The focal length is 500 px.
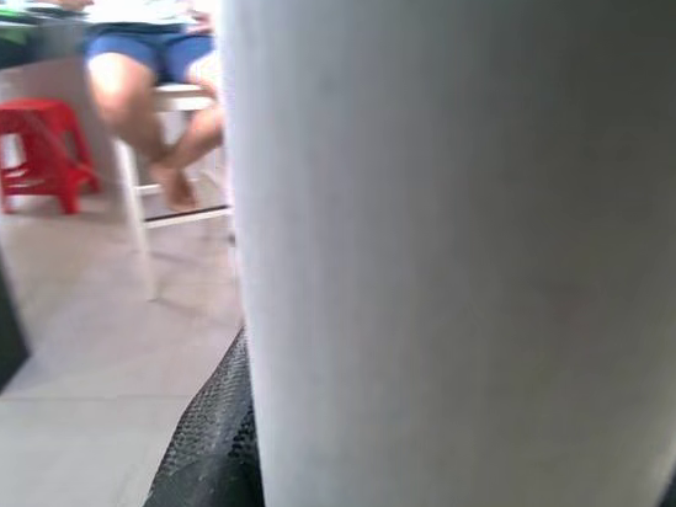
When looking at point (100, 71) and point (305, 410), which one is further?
point (100, 71)

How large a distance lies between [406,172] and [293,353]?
2.4cm

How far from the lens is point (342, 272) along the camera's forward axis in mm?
51

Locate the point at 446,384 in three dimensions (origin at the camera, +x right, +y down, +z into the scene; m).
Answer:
(0.012, 0.014, 0.053)

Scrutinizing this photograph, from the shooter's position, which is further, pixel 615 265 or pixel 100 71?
pixel 100 71

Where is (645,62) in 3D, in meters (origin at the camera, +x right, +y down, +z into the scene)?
(0.026, -0.016, 0.040)

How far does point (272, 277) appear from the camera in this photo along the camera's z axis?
0.183 feet

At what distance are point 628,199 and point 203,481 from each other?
0.186 ft

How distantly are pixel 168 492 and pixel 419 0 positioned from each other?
60 millimetres

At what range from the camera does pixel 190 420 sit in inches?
2.65

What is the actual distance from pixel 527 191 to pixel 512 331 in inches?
0.58

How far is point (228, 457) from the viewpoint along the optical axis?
64 millimetres

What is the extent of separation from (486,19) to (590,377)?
0.037m

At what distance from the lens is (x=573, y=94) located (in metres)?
0.041

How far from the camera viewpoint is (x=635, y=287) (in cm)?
4.8

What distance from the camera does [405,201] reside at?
0.047 meters

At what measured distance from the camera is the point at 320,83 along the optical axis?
46mm

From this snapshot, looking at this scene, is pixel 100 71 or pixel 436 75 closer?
pixel 436 75

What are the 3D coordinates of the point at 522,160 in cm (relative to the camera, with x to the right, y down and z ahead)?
(1.7, -0.8, 4.4)

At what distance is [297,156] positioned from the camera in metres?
0.049
